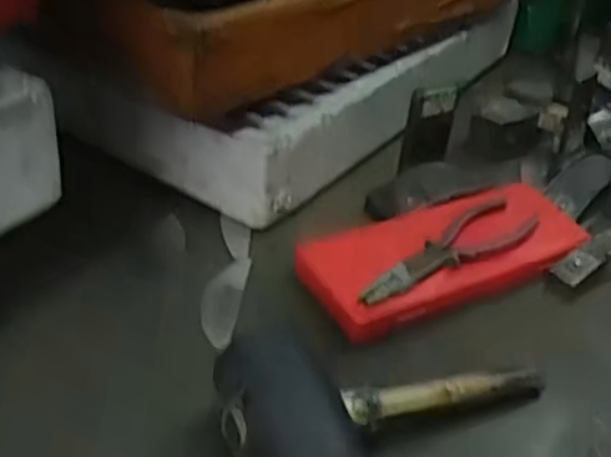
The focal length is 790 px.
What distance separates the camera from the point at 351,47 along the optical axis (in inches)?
29.99

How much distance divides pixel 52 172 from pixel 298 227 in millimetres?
245

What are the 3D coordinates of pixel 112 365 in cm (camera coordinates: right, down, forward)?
(-14.1, 10.0, 58.2)

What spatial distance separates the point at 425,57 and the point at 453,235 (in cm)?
25.4

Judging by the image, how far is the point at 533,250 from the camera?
0.69 meters

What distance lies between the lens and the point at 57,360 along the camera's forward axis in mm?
571

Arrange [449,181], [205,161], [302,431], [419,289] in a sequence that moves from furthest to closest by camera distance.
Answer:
[449,181] > [205,161] > [419,289] > [302,431]

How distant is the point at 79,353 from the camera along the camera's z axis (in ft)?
1.90

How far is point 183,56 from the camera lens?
1.907ft

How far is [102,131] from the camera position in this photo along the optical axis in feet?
2.47

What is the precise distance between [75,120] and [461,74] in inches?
19.22

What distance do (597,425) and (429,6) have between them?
1.510ft

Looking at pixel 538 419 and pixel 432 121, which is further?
pixel 432 121

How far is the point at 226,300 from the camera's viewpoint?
24.68 inches

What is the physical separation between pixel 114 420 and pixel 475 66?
0.67m

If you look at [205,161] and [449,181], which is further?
[449,181]

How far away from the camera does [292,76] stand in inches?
30.09

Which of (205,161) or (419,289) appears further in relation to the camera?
(205,161)

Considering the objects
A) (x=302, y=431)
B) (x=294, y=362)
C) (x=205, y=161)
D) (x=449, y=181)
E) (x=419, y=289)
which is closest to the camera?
(x=302, y=431)

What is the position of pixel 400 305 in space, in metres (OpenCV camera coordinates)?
(0.073, 0.059, 0.609)

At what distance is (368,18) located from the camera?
2.403 feet

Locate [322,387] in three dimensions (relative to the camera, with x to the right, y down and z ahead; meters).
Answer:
(0.011, 0.100, 0.501)

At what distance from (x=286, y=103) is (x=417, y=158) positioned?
13.6 centimetres
